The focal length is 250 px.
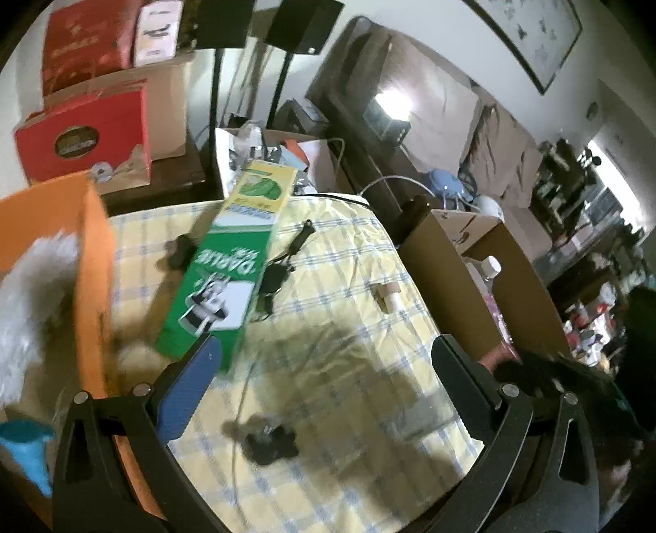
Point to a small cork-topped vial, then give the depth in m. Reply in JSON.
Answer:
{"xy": [390, 293], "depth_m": 0.265}

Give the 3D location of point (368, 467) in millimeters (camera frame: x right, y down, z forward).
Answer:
(39, 176, 165)

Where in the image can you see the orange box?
[94,287]

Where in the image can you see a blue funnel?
[25,447]

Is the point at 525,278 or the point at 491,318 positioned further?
the point at 525,278

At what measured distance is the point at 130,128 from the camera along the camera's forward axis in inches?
12.72

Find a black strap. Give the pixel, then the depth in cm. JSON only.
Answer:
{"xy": [287, 254], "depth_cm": 25.6}

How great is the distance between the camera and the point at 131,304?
0.17 m

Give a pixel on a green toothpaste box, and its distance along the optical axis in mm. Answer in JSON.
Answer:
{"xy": [230, 263], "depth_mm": 183}

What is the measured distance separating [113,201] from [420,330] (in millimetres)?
638

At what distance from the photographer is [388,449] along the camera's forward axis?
17.9cm

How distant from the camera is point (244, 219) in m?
0.21

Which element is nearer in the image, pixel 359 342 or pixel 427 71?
pixel 359 342

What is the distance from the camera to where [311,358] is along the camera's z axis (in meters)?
0.21

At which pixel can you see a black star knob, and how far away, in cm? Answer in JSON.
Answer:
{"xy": [269, 443], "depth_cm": 13.8}

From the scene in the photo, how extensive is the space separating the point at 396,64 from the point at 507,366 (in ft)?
2.76

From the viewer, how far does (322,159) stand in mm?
627

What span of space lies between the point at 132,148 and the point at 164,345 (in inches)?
18.60

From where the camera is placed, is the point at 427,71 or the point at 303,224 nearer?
the point at 303,224

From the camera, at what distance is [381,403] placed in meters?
0.20

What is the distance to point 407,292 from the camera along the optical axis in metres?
0.29

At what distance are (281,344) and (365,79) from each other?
2.734 feet

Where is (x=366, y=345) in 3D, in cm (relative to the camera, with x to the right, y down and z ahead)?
(4.2, 7.7, 23.6)
